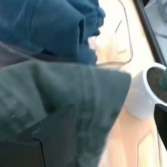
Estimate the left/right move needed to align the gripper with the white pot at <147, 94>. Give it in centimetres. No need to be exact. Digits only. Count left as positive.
-7
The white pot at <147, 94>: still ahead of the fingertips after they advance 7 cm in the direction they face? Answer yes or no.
Yes
